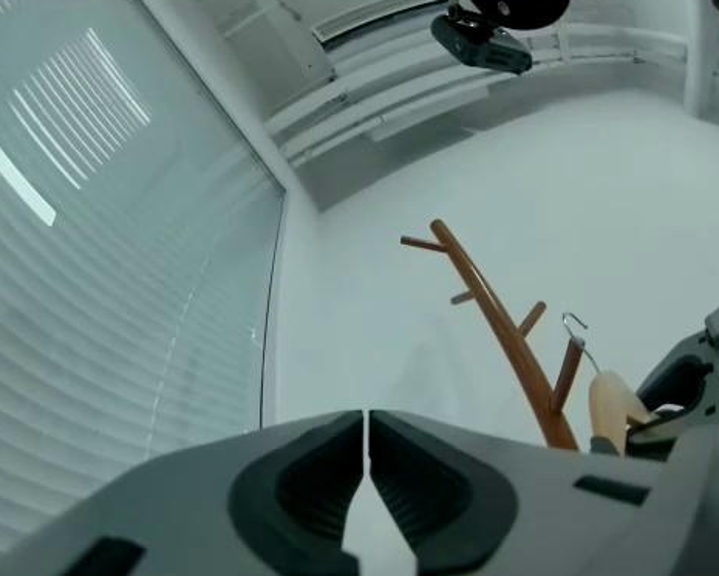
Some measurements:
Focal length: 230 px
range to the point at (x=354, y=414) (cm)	10
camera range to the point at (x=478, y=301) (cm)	32
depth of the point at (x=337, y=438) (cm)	8
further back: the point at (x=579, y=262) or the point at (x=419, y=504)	point at (x=579, y=262)
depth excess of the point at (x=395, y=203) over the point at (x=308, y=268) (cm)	23
